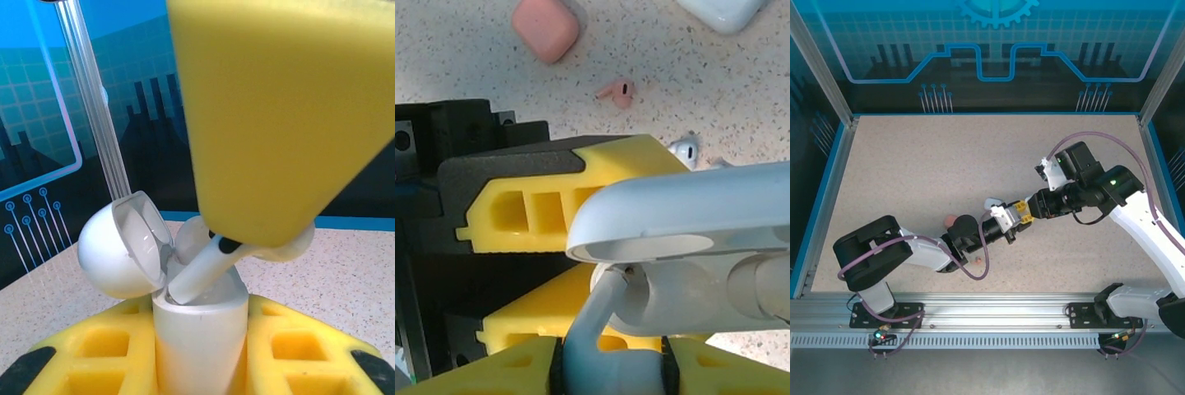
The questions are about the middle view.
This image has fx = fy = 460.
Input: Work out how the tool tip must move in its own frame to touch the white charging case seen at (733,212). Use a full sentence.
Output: The move that takes the tool tip to the white charging case seen at (733,212), in its own frame, is 0.020 m to the right, 0.034 m up and 0.001 m forward.
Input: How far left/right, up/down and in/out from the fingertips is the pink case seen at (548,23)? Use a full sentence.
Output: Relative to the gripper's fingertips, the pink case seen at (548,23) is positioned 0.049 m to the left, 0.032 m up and 0.310 m forward.
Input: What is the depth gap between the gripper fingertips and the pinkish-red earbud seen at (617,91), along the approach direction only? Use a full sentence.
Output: The gripper's remaining advance to be level with the pinkish-red earbud seen at (617,91) is 0.269 m.
